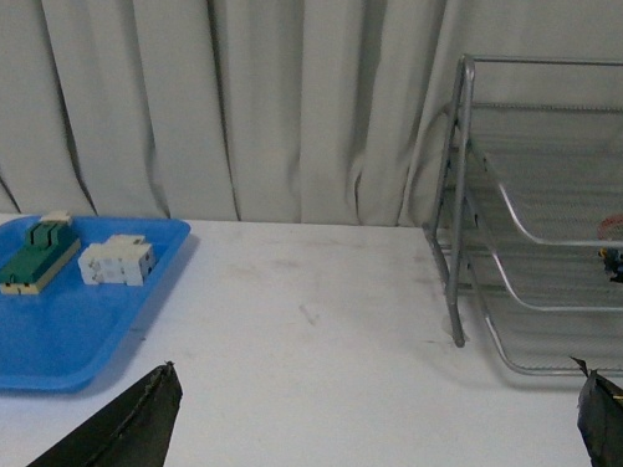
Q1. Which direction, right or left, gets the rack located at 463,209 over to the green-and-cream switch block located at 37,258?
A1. left

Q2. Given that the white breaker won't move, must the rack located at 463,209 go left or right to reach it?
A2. left

